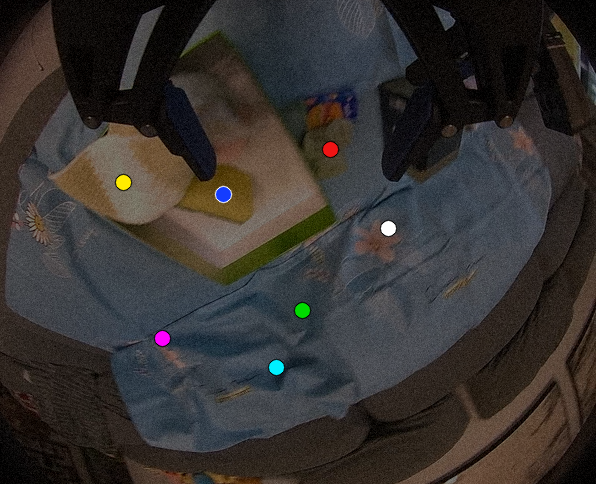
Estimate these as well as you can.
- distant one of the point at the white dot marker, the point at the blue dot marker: The point at the white dot marker
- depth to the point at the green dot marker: 0.44m
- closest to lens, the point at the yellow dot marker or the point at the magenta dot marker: The point at the yellow dot marker
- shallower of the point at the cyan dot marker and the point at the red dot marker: The point at the red dot marker
